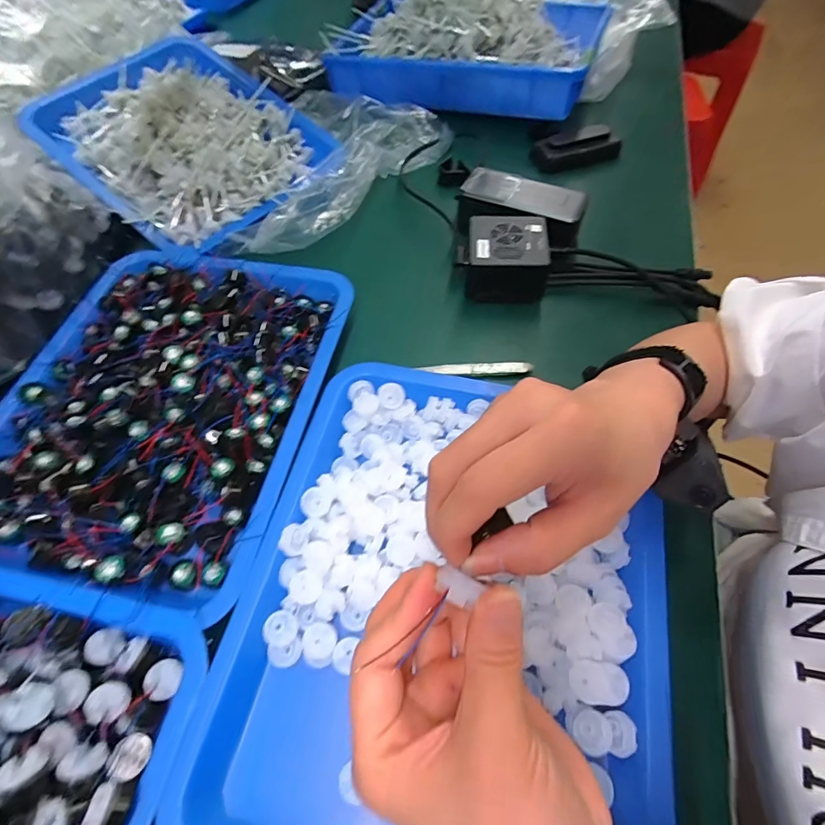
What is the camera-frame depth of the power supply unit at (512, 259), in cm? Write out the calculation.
Edge pixels: (507, 216), (507, 303)
True size across the line of sight ≈ 8.8 cm
Size in pixels = 303 − 216 = 87 px
Focal length ≈ 440 px
Depth = focal length × true size ÷ size in pixels = 440 × 8.8 ÷ 87 = 44.5 cm
